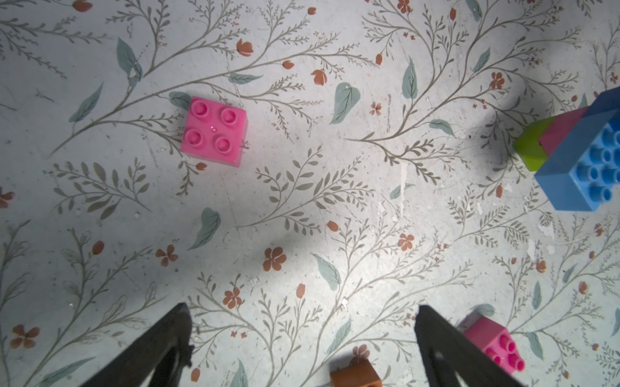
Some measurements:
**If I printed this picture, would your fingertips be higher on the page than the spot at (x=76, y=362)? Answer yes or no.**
Yes

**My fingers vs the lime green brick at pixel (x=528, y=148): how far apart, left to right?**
Right 19.1 cm

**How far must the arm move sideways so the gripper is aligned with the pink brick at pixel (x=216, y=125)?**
Left 5.6 cm

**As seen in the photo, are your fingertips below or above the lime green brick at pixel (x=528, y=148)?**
Below

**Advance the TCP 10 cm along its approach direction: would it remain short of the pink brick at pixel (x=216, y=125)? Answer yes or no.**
No

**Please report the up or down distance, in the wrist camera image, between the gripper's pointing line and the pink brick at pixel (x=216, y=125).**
Up 6.4 cm

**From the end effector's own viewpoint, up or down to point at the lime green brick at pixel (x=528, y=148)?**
Up

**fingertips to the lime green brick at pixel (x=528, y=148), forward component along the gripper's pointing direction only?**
About 12.4 cm

